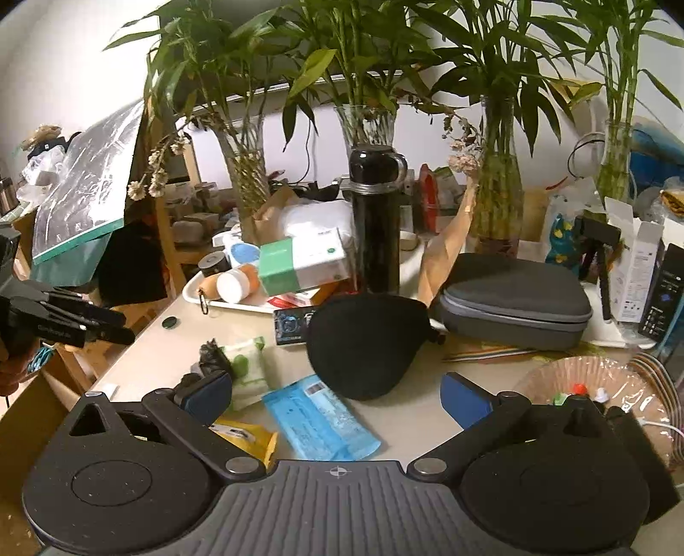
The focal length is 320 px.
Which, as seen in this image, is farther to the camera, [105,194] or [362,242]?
[105,194]

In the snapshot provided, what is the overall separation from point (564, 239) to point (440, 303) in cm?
27.4

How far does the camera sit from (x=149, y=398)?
0.259 ft

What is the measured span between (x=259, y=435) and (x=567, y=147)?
1.072 meters

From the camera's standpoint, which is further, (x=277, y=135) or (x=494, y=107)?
(x=277, y=135)

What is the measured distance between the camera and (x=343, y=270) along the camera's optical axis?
0.478m

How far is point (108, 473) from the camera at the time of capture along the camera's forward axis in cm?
4.4

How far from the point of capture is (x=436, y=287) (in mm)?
411

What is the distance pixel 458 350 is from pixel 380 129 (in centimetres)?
34.8

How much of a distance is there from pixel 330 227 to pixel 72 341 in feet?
1.449

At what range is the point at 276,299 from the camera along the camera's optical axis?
1.758 ft

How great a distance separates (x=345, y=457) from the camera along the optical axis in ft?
0.956

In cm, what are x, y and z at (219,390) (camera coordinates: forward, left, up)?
(10.9, 4.4, -3.4)

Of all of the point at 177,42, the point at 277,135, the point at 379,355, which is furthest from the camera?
the point at 277,135

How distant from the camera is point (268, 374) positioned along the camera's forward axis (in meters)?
0.415

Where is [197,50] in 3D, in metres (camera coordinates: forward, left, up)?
(0.423, 0.263, 0.461)

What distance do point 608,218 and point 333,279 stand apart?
18.86 inches

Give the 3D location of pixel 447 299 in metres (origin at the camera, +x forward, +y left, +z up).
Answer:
(0.386, -0.137, -0.002)

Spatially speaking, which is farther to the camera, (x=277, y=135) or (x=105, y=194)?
(x=277, y=135)

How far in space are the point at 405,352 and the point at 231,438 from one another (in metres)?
0.201

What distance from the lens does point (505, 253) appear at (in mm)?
505

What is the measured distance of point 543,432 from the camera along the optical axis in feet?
0.215

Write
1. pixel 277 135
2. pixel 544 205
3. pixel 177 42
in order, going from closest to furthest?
pixel 177 42
pixel 544 205
pixel 277 135
